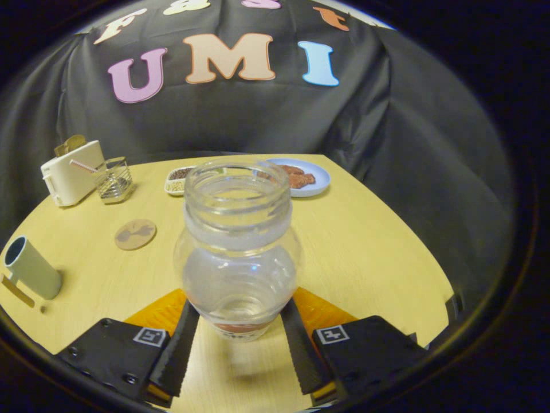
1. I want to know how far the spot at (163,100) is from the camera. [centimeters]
That's 54.5 cm.
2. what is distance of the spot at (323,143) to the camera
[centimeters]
Roughly 71.6 cm from the viewpoint.
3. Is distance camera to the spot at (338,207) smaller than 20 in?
yep
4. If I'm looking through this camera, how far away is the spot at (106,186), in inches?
Its depth is about 11.9 in.
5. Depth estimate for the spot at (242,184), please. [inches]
The camera is 3.2 in from the spot at (242,184).
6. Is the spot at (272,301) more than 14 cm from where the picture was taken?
nope
